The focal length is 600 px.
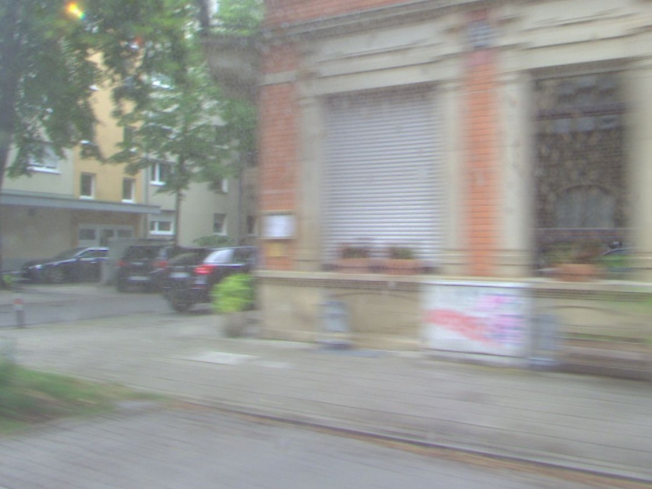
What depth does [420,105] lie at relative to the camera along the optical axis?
789cm

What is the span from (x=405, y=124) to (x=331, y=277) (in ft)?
7.32

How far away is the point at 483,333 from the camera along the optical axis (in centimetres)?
679

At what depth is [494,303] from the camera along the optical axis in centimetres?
677

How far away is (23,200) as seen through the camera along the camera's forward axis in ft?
89.3

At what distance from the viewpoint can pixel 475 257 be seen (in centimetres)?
729

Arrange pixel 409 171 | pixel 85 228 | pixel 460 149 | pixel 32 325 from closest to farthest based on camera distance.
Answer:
pixel 460 149, pixel 409 171, pixel 32 325, pixel 85 228

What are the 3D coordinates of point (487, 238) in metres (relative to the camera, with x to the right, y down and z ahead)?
(1.97, -0.08, 7.19)

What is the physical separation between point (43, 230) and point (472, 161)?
26956 millimetres

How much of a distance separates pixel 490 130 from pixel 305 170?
8.76 feet

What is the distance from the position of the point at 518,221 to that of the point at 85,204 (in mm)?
26684

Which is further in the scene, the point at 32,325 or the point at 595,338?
the point at 32,325

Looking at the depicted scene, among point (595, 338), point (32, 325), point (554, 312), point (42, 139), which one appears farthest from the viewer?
point (42, 139)

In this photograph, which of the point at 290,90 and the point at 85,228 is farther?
the point at 85,228

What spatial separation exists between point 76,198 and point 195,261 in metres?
18.3

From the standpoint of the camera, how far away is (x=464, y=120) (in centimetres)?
733

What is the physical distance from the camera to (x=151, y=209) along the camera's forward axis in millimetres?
33224

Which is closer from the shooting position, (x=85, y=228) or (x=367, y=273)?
(x=367, y=273)

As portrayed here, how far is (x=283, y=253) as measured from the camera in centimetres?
875

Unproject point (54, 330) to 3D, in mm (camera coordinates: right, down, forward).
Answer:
(-4516, 1381, 10512)

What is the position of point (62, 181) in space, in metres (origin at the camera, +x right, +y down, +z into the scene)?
(-12.71, -3.00, 30.27)

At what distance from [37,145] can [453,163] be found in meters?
21.1

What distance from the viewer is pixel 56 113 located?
66.0 feet
